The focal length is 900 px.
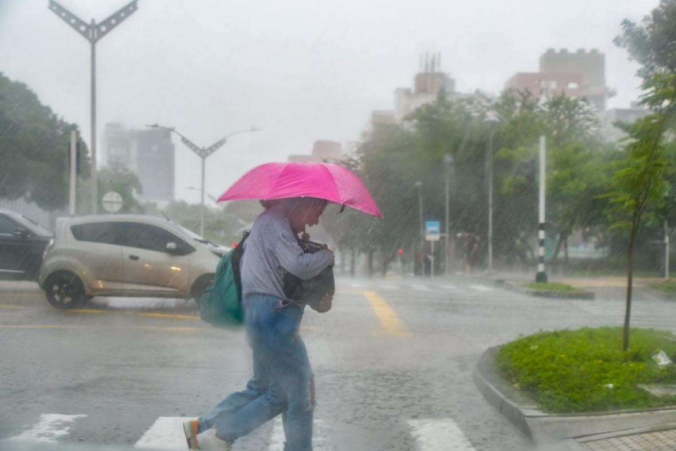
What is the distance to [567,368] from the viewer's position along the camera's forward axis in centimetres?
753

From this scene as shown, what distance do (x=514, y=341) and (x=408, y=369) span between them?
3.87 ft

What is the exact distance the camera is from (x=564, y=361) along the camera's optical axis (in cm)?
781

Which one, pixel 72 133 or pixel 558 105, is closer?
pixel 72 133

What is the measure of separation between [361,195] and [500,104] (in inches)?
1883

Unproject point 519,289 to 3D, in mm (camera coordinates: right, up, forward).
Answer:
(5040, -1767, 24891)

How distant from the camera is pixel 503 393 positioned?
7.39 meters

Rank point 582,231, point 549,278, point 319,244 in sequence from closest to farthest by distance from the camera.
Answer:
point 319,244
point 549,278
point 582,231

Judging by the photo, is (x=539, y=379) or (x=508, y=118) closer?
(x=539, y=379)

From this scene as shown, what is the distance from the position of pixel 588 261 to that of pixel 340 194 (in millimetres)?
48367

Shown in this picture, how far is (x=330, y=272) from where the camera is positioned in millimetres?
4684

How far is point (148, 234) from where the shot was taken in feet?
46.6

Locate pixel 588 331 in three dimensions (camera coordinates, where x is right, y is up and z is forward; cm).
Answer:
(279, -118, 1001)

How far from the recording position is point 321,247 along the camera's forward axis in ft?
15.6

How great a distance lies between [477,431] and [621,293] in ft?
64.6

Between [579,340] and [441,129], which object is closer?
[579,340]

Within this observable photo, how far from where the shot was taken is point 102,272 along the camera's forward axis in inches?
553

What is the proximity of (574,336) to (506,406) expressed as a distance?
2.83m

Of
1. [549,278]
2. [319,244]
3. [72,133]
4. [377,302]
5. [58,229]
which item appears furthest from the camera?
[549,278]

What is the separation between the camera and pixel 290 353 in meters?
4.69

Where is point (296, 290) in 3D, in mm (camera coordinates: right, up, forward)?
(-215, -336, 4645)

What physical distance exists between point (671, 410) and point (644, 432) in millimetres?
459

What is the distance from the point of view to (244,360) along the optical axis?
969 cm
